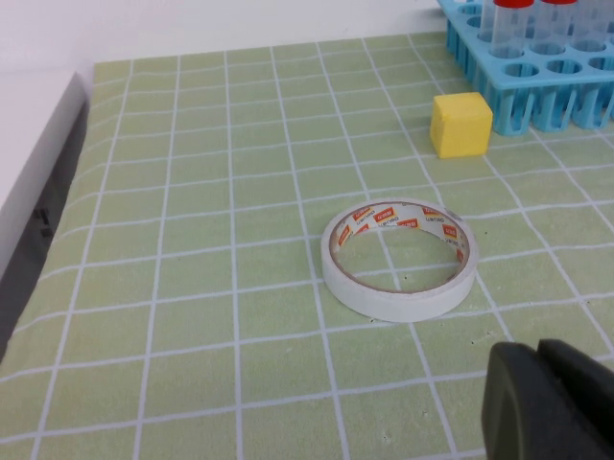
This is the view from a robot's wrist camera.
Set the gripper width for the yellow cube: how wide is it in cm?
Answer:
4.7
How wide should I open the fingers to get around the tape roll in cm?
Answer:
9.2
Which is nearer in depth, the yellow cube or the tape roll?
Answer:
tape roll
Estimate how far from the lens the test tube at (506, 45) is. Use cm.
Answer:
48.5
